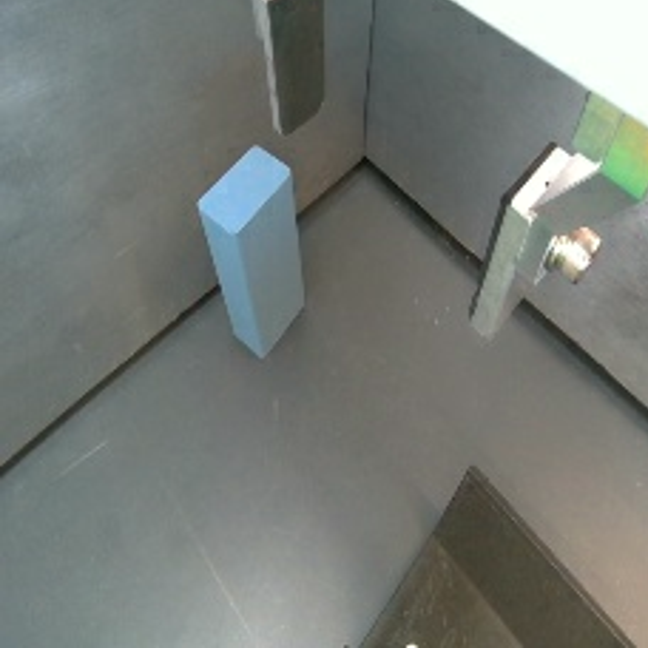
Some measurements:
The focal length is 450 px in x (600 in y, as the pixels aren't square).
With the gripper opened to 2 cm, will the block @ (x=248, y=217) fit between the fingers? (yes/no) no
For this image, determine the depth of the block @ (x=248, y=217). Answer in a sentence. The block @ (x=248, y=217) is at a depth of 248 mm.
